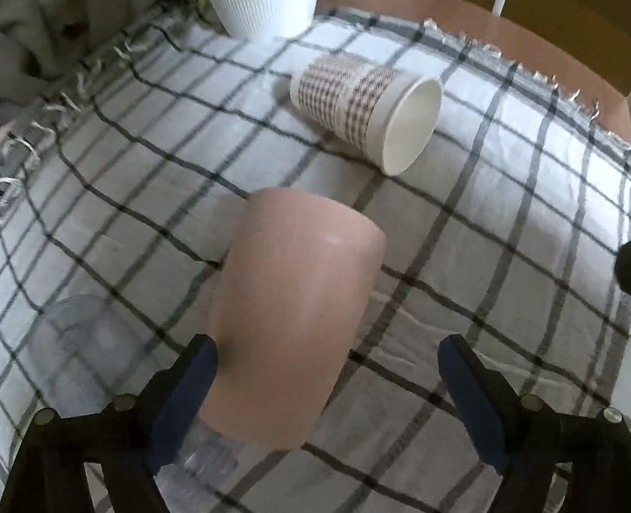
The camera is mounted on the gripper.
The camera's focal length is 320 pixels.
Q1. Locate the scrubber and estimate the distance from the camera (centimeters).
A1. The camera can't see the scrubber from here.

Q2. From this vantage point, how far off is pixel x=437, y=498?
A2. 13.6 cm

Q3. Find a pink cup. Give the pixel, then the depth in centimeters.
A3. x=290, y=310, 11.8 cm

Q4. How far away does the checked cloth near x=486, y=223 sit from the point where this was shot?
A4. 19.6 cm

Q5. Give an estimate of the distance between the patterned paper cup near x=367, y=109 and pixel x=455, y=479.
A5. 22.5 cm

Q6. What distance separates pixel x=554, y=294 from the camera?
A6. 17.3 cm

